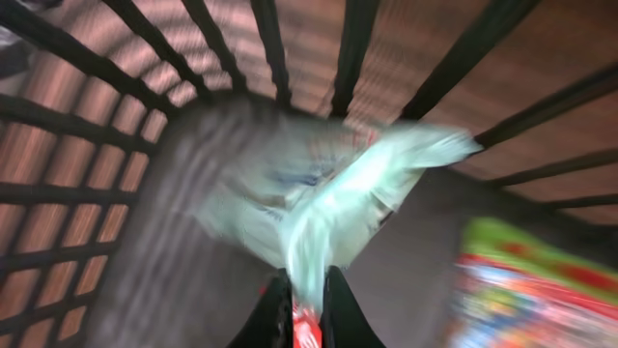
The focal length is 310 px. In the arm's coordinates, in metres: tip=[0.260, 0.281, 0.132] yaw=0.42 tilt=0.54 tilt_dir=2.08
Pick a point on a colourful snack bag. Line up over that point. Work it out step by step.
Colourful snack bag: at (537, 295)
Going straight down, the gripper lands at: (317, 239)
Error right in the image ≈ 0.127 m
Error up in the image ≈ -0.026 m
Image right, in the arm's axes = (cos(yaw), sin(yaw)) = (cos(0.42), sin(0.42)) = (0.913, 0.408)
Image up, in the arm's axes = (-sin(yaw), cos(yaw)) = (-0.408, 0.913)
Move = error right × image right + error up × image up = 0.127 × (0.913, 0.408) + (-0.026) × (-0.408, 0.913) = (0.127, 0.028) m
Target = tip + move = (0.260, 0.281) + (0.127, 0.028) = (0.387, 0.309) m
Distance to move = √(0.127² + 0.028²) = 0.130 m
Lined up before the move (within 0.02 m)? 0.130 ≥ 0.02, so no
